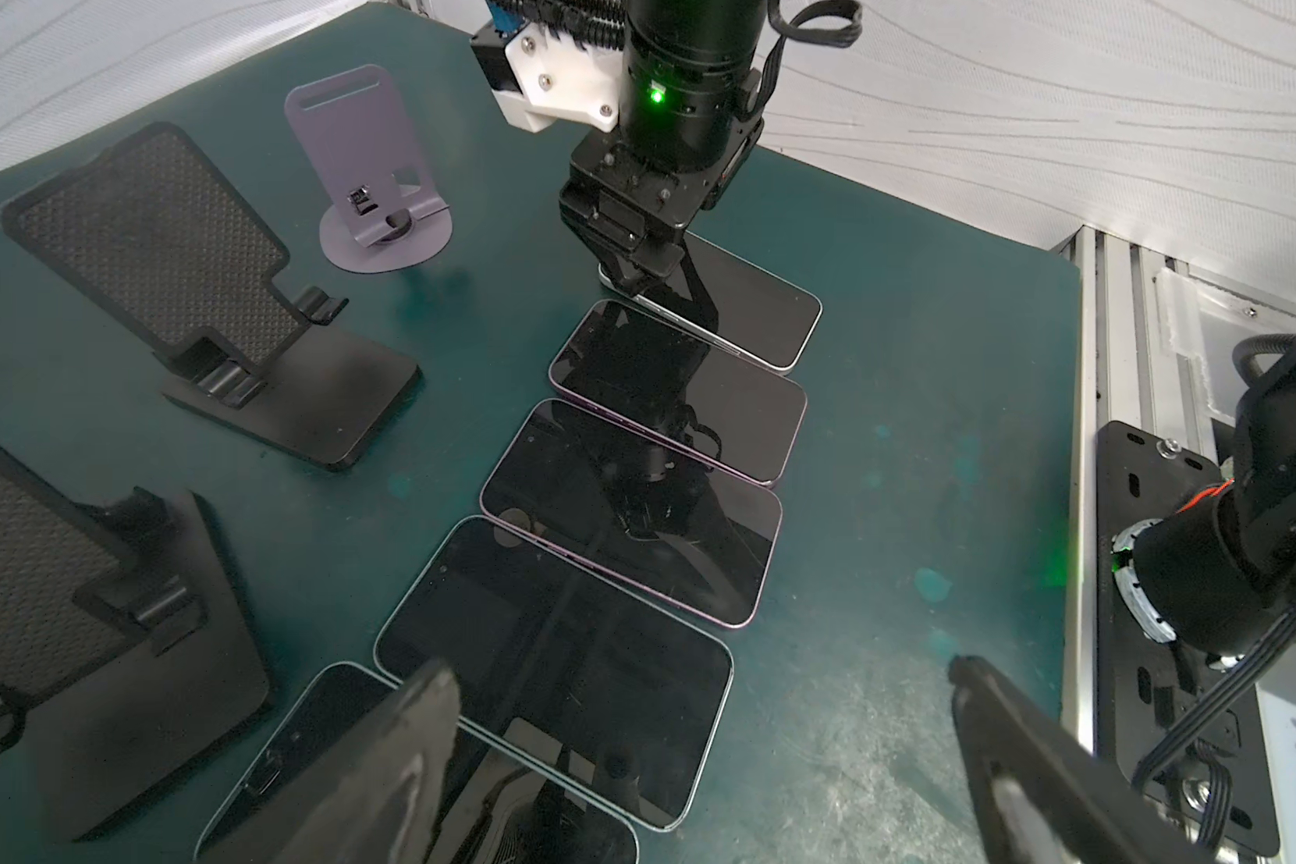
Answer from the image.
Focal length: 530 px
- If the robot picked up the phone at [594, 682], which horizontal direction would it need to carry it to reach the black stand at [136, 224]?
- left
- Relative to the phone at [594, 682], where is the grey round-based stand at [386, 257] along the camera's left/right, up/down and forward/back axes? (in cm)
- 16.4 centimeters to the left, then 20.2 centimeters up, then 12.2 centimeters forward
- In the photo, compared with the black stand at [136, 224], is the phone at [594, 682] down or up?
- down
